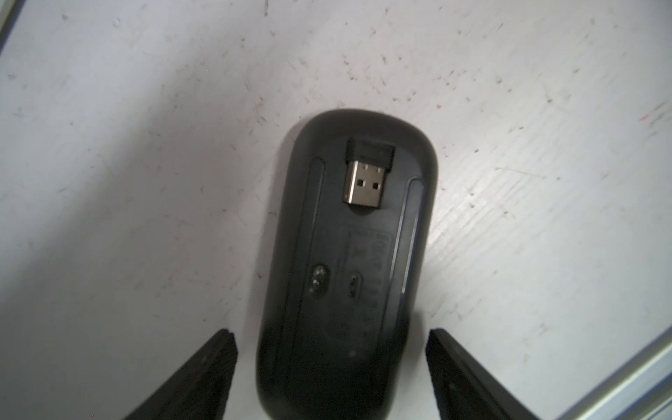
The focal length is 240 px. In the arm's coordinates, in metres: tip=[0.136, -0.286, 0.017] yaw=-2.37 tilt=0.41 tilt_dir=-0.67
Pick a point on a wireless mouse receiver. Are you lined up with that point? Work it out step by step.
Wireless mouse receiver: pixel (360, 186)
Going straight down, the gripper lands at: (332, 338)
Gap right in the image ≈ 0.010 m
Gap up in the image ≈ 0.057 m
Image right, in the arm's axes = (cos(yaw), sin(yaw)) = (cos(-2.37), sin(-2.37)) = (-0.717, -0.697)
Image up, in the arm's axes = (-sin(yaw), cos(yaw)) = (0.697, -0.717)
Move = gap right × image right + gap up × image up = 0.010 × (-0.717, -0.697) + 0.057 × (0.697, -0.717) = (0.033, -0.048) m
Target = tip + move = (0.136, -0.286) + (0.033, -0.048) = (0.169, -0.334) m
Distance to move = √(0.033² + (-0.048)²) = 0.058 m
Lined up (within 0.02 m)? 0.058 ≥ 0.02, so no
